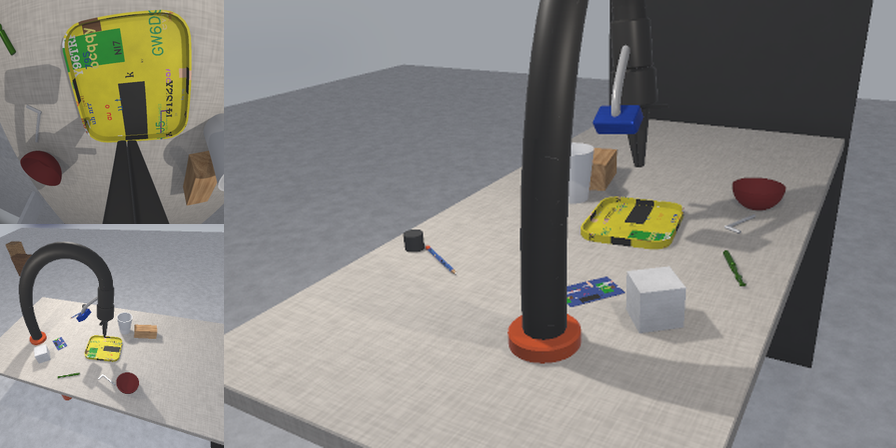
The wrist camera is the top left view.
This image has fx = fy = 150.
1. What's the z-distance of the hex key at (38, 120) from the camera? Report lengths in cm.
24.5 cm.
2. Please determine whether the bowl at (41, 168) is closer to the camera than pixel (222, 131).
no
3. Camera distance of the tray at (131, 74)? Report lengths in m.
I'd say 0.189 m.
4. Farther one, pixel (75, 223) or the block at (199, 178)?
Pixel (75, 223), by depth.
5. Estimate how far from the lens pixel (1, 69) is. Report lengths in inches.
About 8.2 in.
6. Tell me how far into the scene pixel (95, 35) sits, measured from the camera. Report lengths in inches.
Close to 6.7 in.
